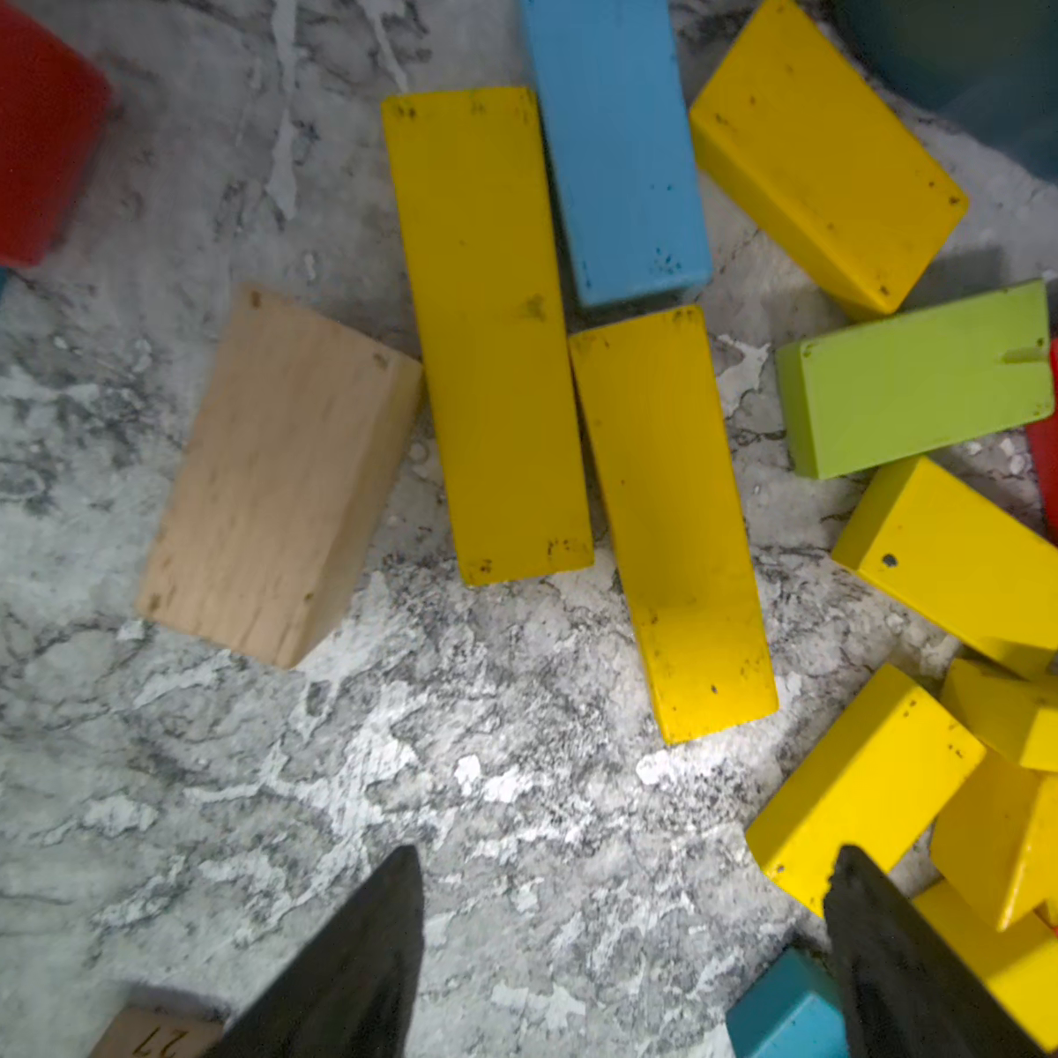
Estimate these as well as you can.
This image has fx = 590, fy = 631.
Query: Would moving the gripper leftward in the image take it from the short yellow block located at (929, 541) toward the yellow bar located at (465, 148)?
Result: yes
Query: For the shortest reach from an image edge to the short yellow block located at (929, 541), should the arm enter from the right or left edge?
Result: right
Query: Going from the top of the image toward the bottom, which do you get to later: the short yellow block located at (929, 541) or the yellow bar?
Result: the short yellow block
Query: Reading the image line by line, starting at the top like a page of text, which of the yellow bar or the short yellow block located at (929, 541) comes later?
Result: the short yellow block
